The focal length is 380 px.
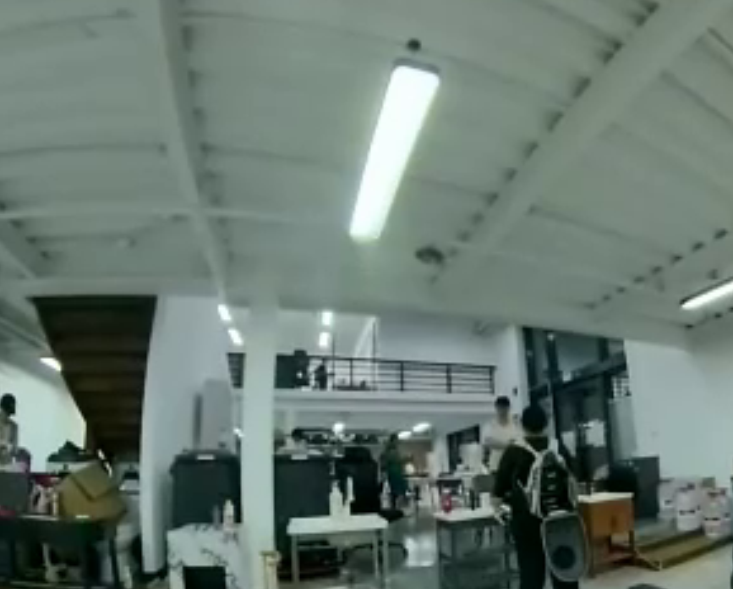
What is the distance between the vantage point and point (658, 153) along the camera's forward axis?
192.7 centimetres

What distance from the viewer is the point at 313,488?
297.1cm

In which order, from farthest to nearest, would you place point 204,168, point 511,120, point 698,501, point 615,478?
point 615,478 → point 698,501 → point 204,168 → point 511,120

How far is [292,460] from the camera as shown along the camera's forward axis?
3034mm

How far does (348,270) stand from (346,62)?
1999mm

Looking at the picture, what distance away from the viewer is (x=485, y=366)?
4.94 metres

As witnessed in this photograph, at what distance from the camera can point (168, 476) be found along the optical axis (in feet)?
10.05

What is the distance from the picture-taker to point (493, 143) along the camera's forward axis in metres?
2.14

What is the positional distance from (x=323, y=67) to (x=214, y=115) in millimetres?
656

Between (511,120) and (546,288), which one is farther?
(546,288)

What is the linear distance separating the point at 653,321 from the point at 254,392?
4693mm

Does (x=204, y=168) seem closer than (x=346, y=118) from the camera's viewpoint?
No

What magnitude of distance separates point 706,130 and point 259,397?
3.49 meters

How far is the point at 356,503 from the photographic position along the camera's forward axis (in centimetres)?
356.4

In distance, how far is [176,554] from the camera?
200.9 cm

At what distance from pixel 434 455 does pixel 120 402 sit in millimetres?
3778

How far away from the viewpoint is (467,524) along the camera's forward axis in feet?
8.25

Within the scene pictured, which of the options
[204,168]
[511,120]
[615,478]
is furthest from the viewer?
[615,478]

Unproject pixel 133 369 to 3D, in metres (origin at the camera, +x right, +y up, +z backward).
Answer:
(-2.443, -0.644, -3.864)

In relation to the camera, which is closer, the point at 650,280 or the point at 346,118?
the point at 346,118

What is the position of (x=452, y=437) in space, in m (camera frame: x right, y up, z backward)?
(1.079, -1.835, -4.627)

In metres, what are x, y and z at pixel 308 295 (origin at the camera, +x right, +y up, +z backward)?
(-0.499, -0.005, -3.431)

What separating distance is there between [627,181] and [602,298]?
6.351 feet
